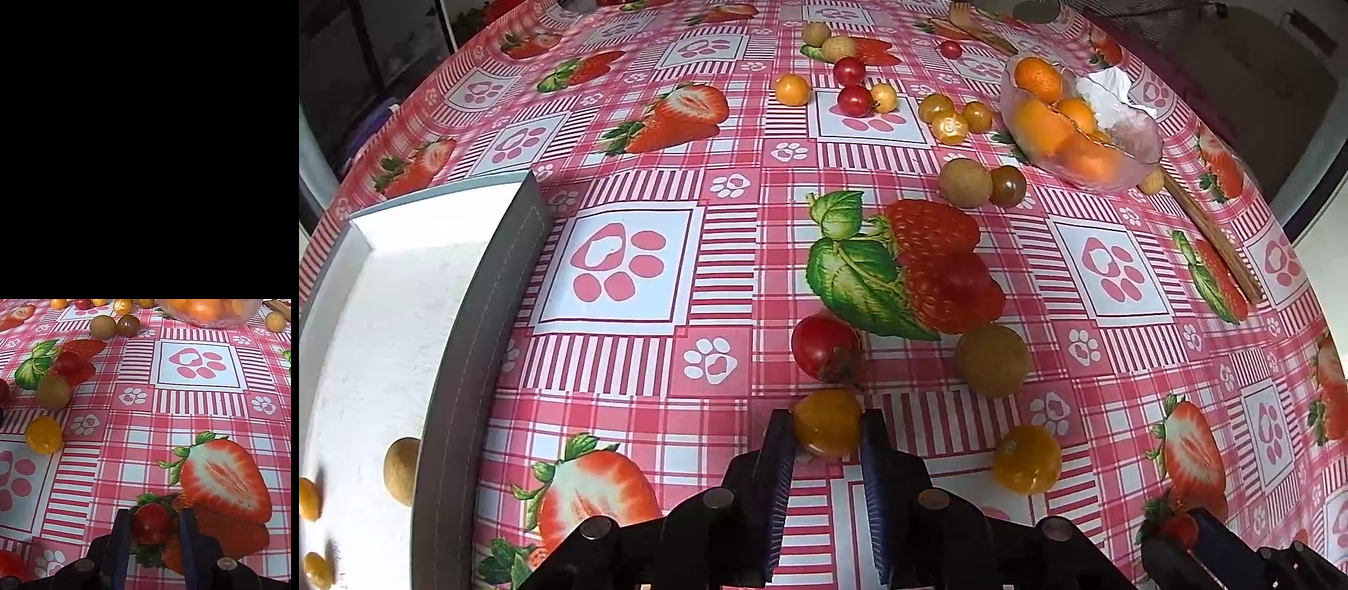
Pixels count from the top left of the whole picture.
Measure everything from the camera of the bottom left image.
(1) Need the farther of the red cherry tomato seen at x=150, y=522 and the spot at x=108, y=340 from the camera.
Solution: The spot at x=108, y=340.
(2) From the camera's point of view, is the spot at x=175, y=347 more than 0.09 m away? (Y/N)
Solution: Y.
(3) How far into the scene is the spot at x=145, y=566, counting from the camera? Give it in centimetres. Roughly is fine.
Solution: About 11 cm.
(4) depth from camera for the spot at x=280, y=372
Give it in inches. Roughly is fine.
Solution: About 8 in.
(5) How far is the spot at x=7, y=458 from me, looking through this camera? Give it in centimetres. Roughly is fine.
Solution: About 16 cm.
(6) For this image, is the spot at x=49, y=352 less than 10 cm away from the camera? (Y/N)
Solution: N.
